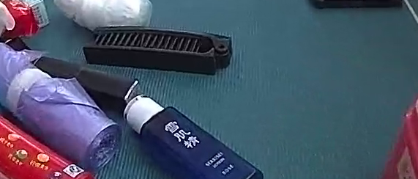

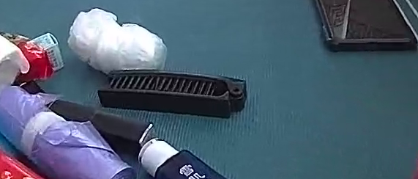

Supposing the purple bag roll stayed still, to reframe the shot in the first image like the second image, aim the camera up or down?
up
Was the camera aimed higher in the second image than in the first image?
yes
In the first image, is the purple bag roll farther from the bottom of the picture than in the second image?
yes
